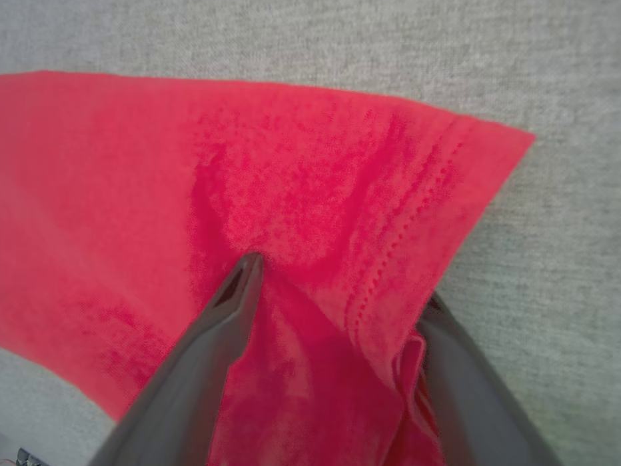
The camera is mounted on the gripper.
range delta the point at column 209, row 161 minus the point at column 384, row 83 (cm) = 2.1
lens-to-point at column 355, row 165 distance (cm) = 9.5
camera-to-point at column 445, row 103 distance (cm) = 8.7
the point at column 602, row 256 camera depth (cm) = 7.7
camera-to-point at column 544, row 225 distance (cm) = 8.1
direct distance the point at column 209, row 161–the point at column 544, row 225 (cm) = 10.1
